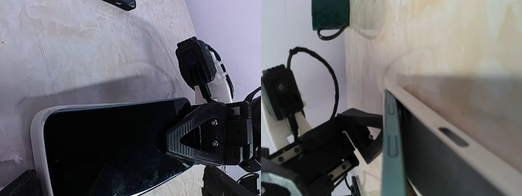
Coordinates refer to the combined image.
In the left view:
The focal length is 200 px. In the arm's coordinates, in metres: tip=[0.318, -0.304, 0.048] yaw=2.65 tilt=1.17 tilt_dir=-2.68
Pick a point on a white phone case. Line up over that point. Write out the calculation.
White phone case: at (39, 134)
Where the gripper would land: (90, 178)
Gap right in the picture ≈ -0.031 m
Gap up in the picture ≈ 0.024 m
Picture right, in the arm's axes = (cos(yaw), sin(yaw)) = (cos(2.65), sin(2.65)) = (-0.882, 0.472)
Picture up, in the arm's axes = (-sin(yaw), cos(yaw)) = (-0.472, -0.882)
Move = gap right × picture right + gap up × picture up = -0.031 × (-0.882, 0.472) + 0.024 × (-0.472, -0.882) = (0.016, -0.036) m
New position = tip + move = (0.318, -0.304) + (0.016, -0.036) = (0.334, -0.340) m
Length of the move = √(0.016² + (-0.036)²) = 0.039 m
Lined up already (within 0.02 m)? 0.039 ≥ 0.02, so no
